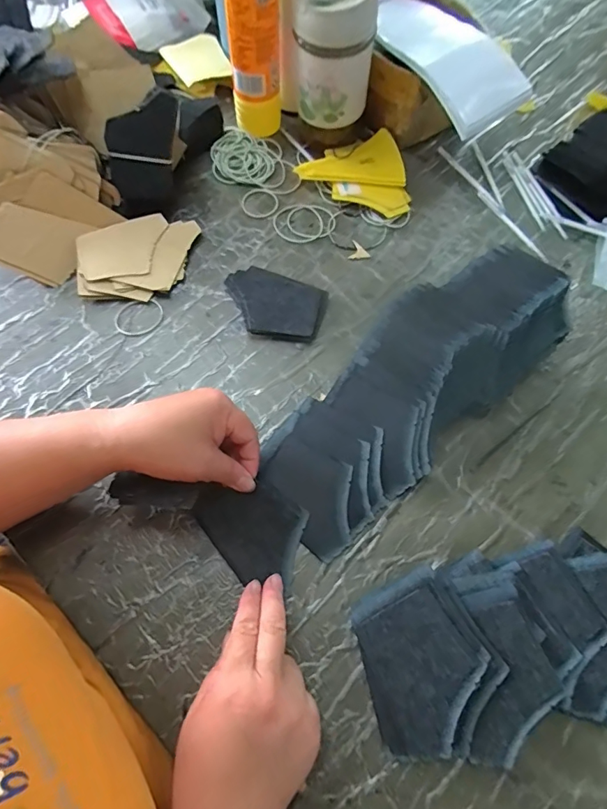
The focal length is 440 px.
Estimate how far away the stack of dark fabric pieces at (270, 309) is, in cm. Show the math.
Endpoints: (224, 283), (324, 315)
Physical size ≈ 10.5 cm
Apparent size = √((324 − 224)² + (315 − 283)²) = 105 px
Depth = focal length × physical size / apparent size = 440 × 10.5 / 105 = 44.0 cm
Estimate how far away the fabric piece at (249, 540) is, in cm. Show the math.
Endpoints: (193, 514), (307, 514)
Physical size ≈ 9.4 cm
Apparent size = 307 − 193 = 114 px
Depth = focal length × physical size / apparent size = 440 × 9.4 / 114 = 36.3 cm
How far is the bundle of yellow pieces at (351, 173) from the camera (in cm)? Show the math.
Endpoints: (298, 177), (394, 139)
Physical size ≈ 12.0 cm
Apparent size = √((394 − 298)² + (177 − 139)²) = 103 px
Depth = focal length × physical size / apparent size = 440 × 12.0 / 103 = 51.3 cm
